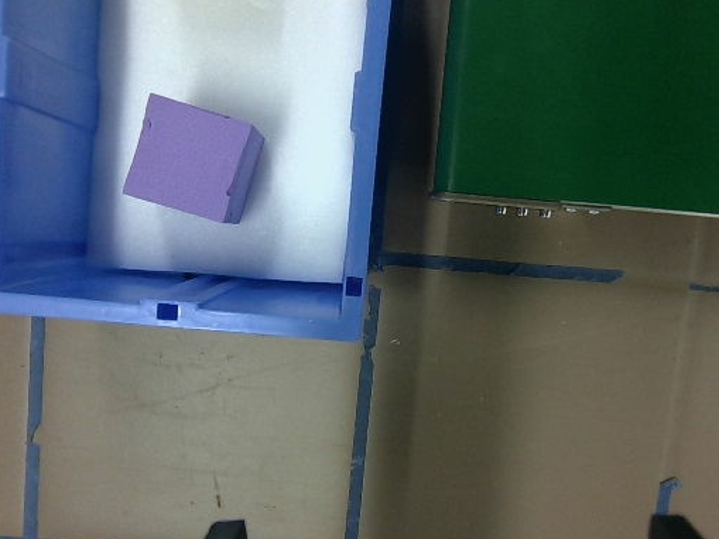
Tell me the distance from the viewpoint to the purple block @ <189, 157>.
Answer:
390 mm
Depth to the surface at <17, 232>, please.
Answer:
371 mm
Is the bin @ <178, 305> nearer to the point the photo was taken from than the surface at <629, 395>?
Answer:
yep
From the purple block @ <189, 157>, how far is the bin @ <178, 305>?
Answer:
94 mm
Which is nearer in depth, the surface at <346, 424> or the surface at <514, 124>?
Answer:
the surface at <514, 124>
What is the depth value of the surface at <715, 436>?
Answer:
483 mm
